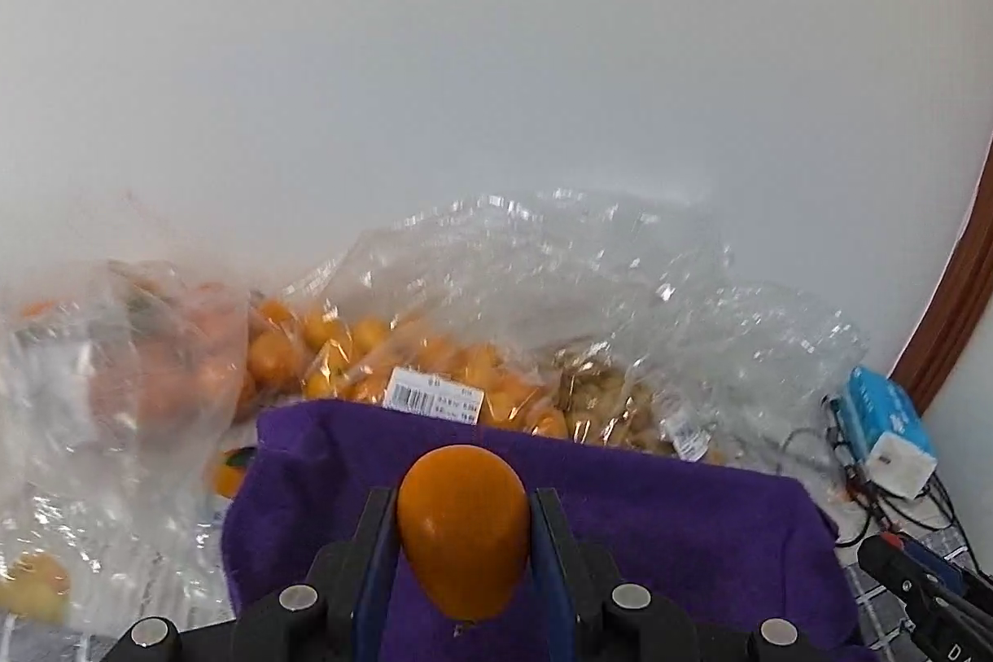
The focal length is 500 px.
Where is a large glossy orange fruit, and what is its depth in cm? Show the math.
Position in the image: (463, 509)
Edges: (400, 533), (528, 533)
Size in the image = 528 - 400 = 128 px
Real size: about 2.8 cm
Distance from the camera = focal length * real size / size in the image = 500 * 2.8 / 128 = 10.9 cm
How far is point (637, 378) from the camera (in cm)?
32.8
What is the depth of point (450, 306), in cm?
32.0
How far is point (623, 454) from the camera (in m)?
0.280
